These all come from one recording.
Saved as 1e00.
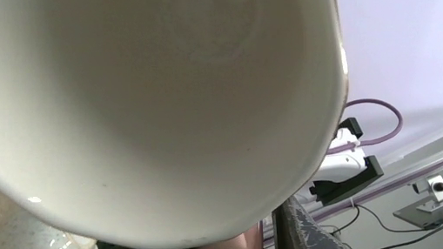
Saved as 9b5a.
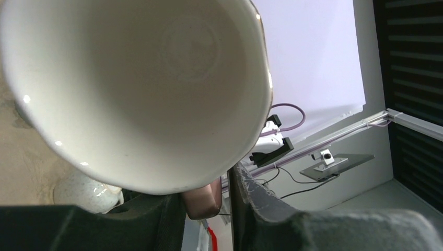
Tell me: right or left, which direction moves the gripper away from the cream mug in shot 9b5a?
right
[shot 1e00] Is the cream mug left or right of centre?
left
